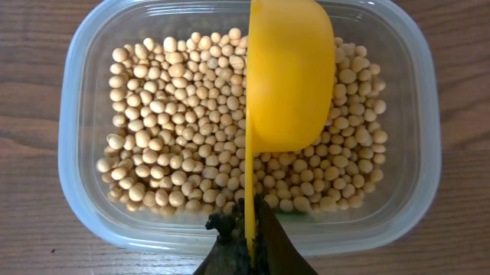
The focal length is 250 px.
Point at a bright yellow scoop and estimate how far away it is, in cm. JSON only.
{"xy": [292, 46], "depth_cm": 9.1}
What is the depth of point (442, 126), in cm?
18.1
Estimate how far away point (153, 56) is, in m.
0.12
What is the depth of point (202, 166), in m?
0.12
